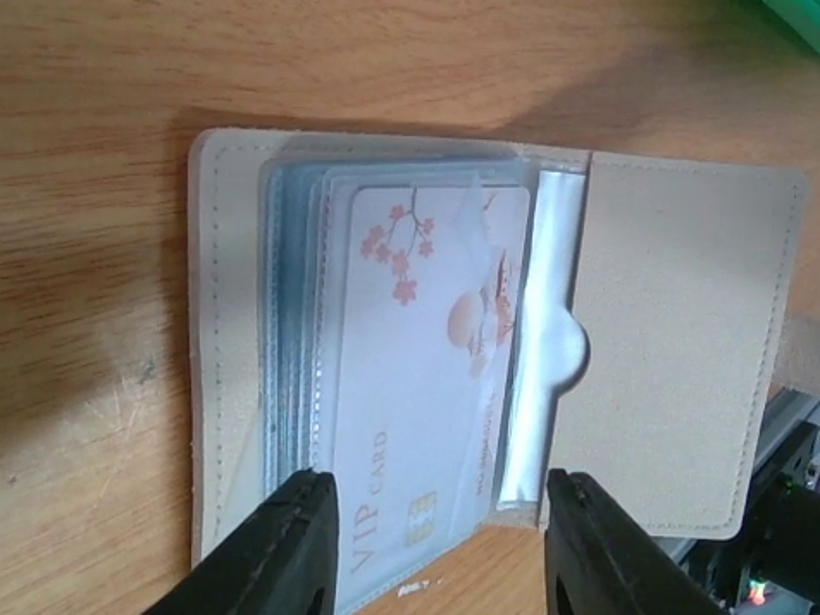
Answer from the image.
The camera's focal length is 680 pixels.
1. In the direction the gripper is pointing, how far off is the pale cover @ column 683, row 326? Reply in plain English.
The forward distance from the fingertips along the gripper's pointing direction to the pale cover @ column 683, row 326 is 7.8 cm.
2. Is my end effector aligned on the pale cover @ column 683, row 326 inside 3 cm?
no
